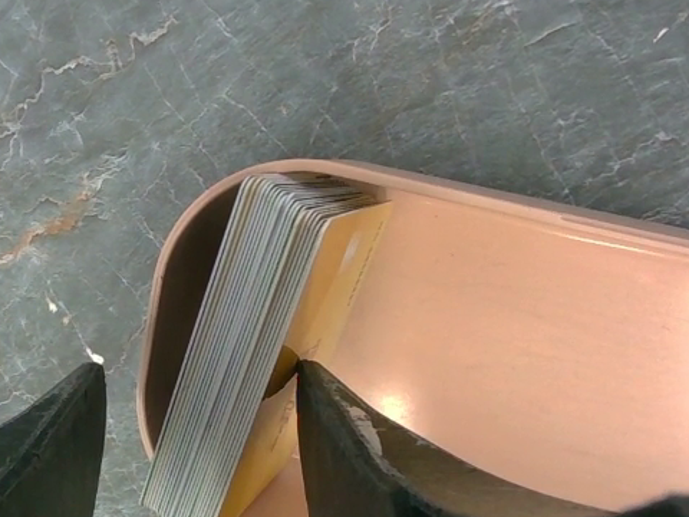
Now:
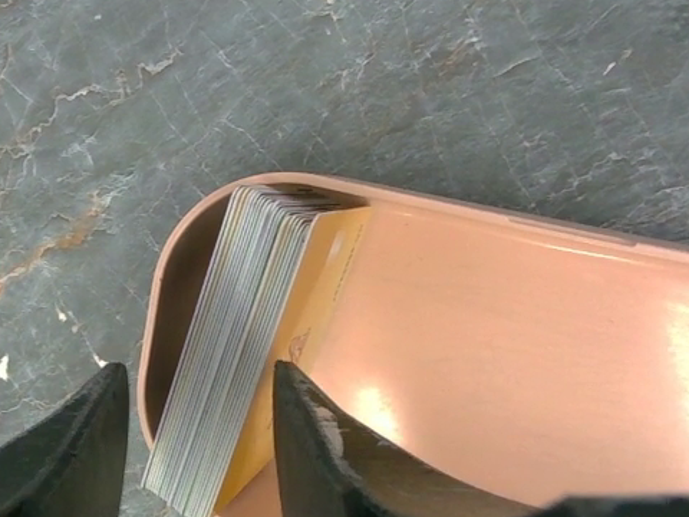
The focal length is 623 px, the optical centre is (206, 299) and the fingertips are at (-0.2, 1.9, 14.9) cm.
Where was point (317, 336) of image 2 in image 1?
[333, 339]
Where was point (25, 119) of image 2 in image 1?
[10, 95]
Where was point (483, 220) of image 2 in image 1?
[516, 214]
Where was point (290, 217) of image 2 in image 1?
[306, 212]
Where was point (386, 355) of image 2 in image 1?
[411, 360]
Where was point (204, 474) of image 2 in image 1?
[206, 492]
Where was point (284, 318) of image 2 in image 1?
[296, 321]
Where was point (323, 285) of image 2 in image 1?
[339, 285]
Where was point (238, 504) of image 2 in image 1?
out of view
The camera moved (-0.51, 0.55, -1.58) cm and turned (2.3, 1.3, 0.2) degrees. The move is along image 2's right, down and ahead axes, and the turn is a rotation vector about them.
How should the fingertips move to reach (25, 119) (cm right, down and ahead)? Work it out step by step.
Same point in image 1: (10, 95)
Lens distortion: small
With the camera's turn undone = (10, 95) rotated by (-2.3, -1.3, -0.2) degrees = (-4, 122)
Shift in x = -4 - 25 = -29 px
Pixels from centre = -4 - 206 = -210 px
Depth = (focal length × move right - pixels from centre × move ahead) / shift = (623 × (-0.51) - (-210) × (-1.58)) / (-29) = (-317.73 - 331.8) / (-29) = -649.53 / (-29) = 22.4 cm
Right of the camera = (x - centre x) × depth / focal length = (25 - 206) × 22.4 / 623 = -6.5 cm
Down from the camera = (y - centre y) × depth / focal length = (119 - 299) × 22.4 / 623 = -6.5 cm
Offset = (right, down, depth) - fingertips = (-6.5, -6.5, 22.4) - (-0.2, 1.9, 14.9) = (-6.3, -8.4, 7.5) cm
Between the fingers? no
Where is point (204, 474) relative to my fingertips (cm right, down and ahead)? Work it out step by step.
Same point in image 1: (206, 492)
Lens distortion: small
With the camera's turn undone = (206, 492) rotated by (-2.3, -1.3, -0.2) degrees = (192, 520)
Shift in y = 520 - 474 = 46 px
Pixels from centre = 520 - 299 = 221 px
Depth = (focal length × move down - pixels from centre × move ahead) / shift = (623 × 0.55 - 221 × (-1.58)) / 46 = (342.65 - (-349.18)) / 46 = 691.83 / 46 = 15.0 cm
Right of the camera = (x - centre x) × depth / focal length = (204 - 206) × 15.0 / 623 = 0.0 cm
Down from the camera = (y - centre y) × depth / focal length = (474 - 299) × 15.0 / 623 = 4.2 cm
Offset = (right, down, depth) - fingertips = (0.0, 4.2, 15.0) - (-0.2, 1.9, 14.9) = (0.2, 2.3, 0.1) cm
Between the fingers? maybe
